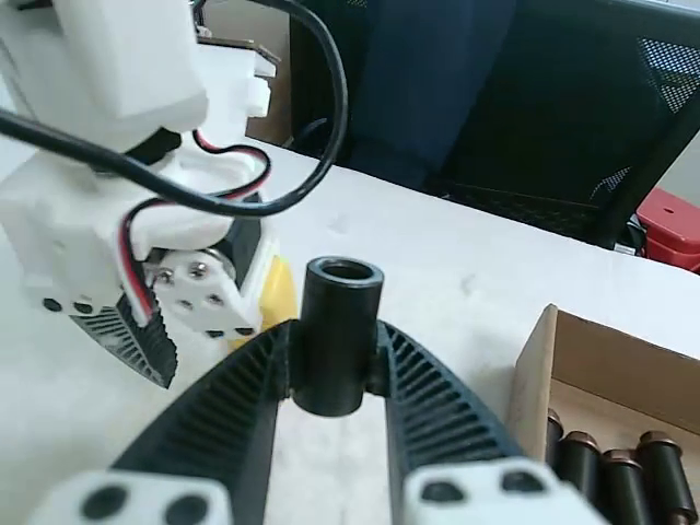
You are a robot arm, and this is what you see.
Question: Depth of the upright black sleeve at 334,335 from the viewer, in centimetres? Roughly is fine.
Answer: Looks like 11 centimetres.

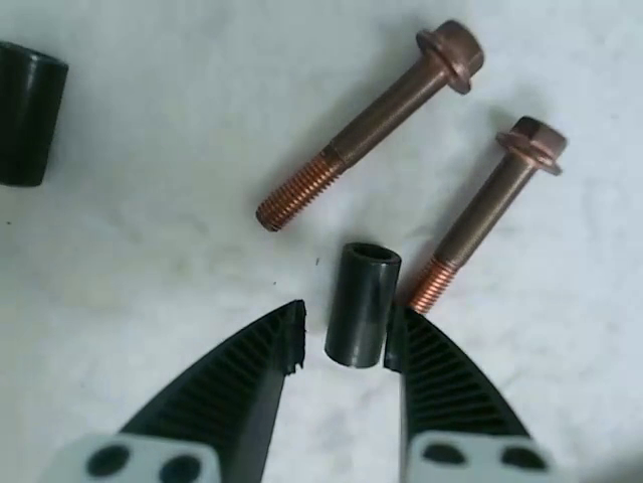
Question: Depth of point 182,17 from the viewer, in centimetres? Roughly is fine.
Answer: Looks like 12 centimetres.

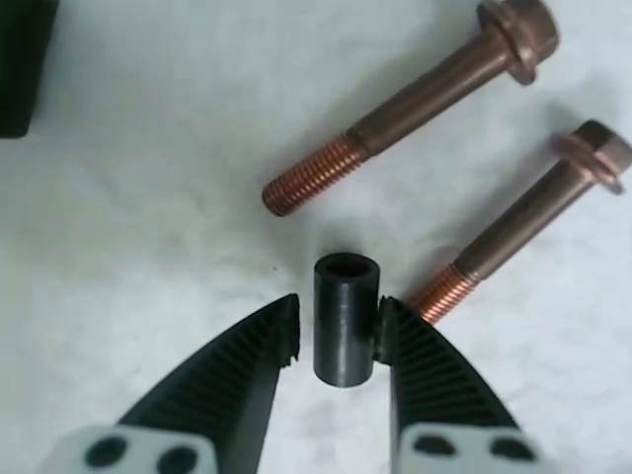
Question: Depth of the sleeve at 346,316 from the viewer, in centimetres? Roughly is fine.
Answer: Looks like 12 centimetres.

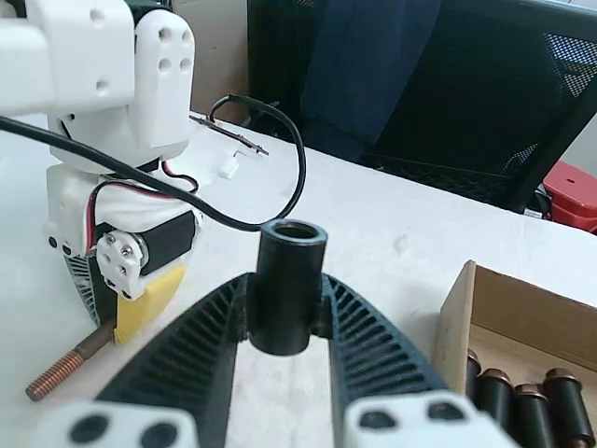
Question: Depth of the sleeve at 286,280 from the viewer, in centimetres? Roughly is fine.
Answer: Looks like 11 centimetres.

